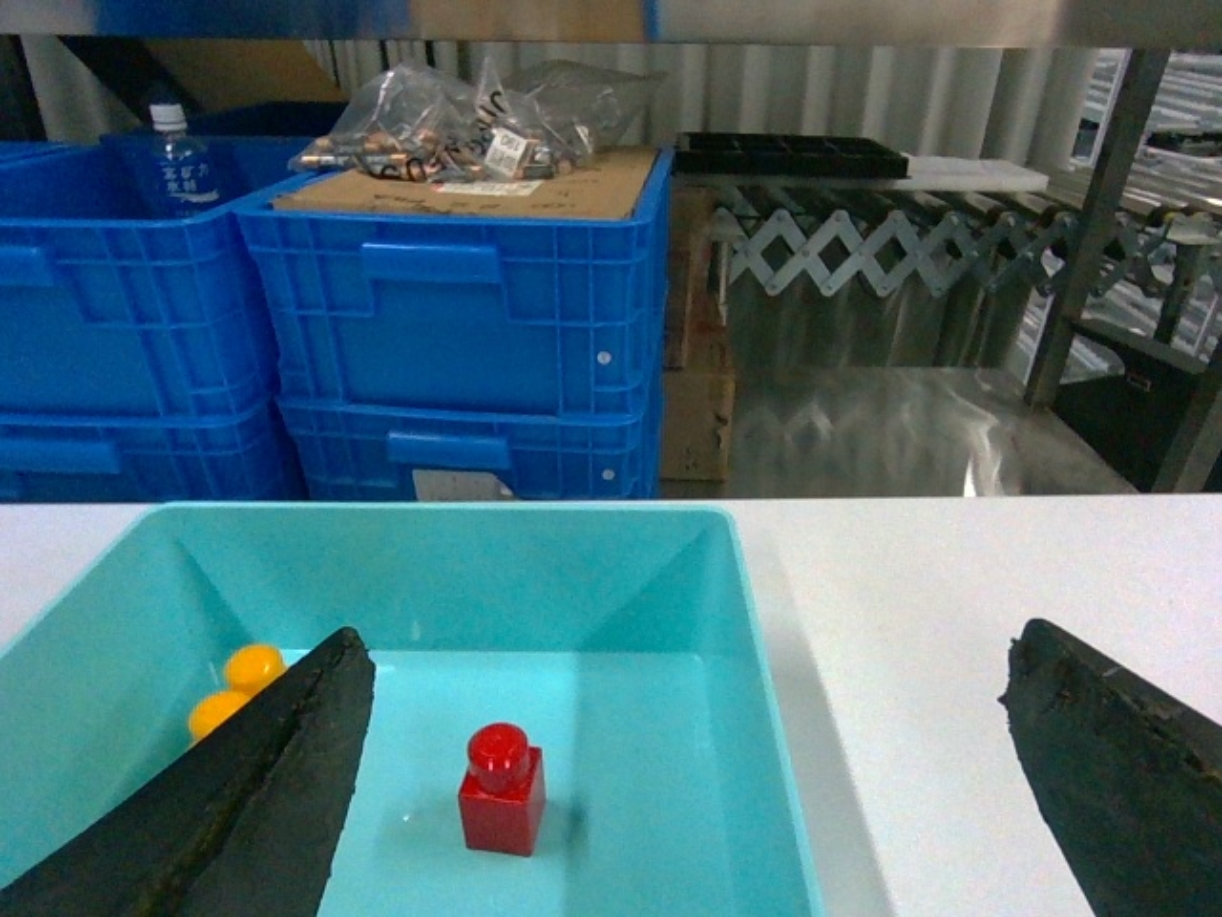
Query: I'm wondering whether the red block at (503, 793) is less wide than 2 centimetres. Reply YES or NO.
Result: NO
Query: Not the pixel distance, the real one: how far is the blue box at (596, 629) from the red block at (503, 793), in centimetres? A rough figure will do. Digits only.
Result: 13
